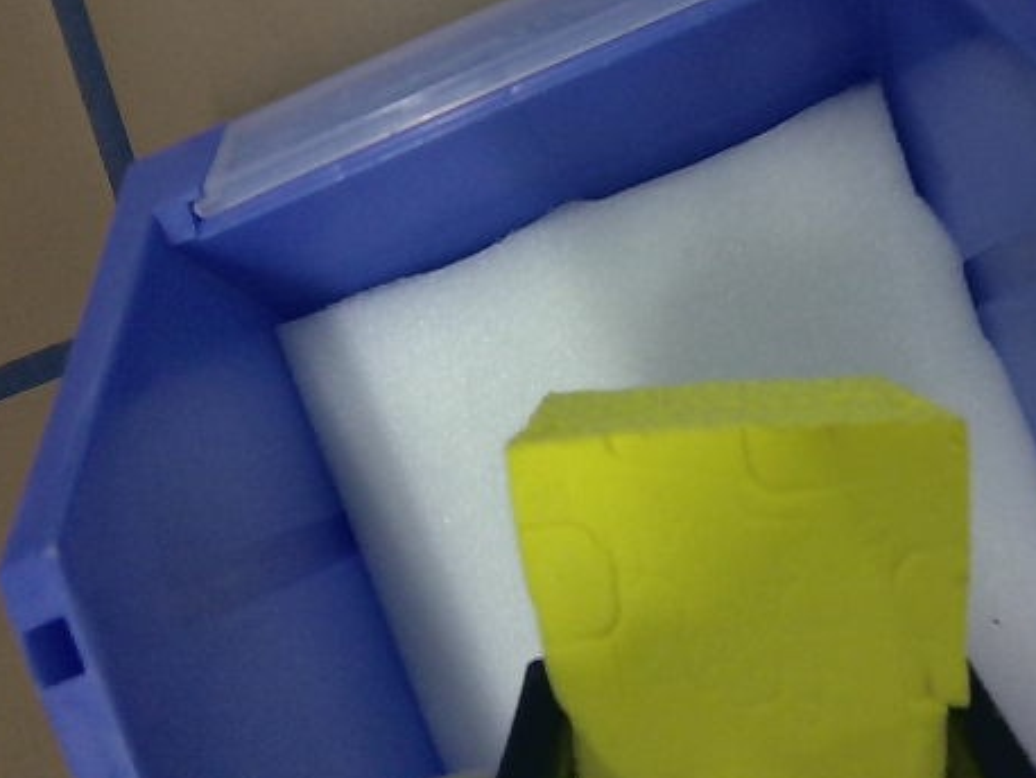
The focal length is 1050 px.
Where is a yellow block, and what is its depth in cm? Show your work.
Pixel: (745, 550)
Edges: (541, 632), (962, 632)
Apparent size = 962 - 541 = 421 px
True size ≈ 5.3 cm
Distance = focal length * true size / apparent size = 1050 * 5.3 / 421 = 13.2 cm
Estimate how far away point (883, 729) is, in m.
0.13
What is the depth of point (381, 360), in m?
0.28
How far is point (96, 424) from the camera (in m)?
0.20
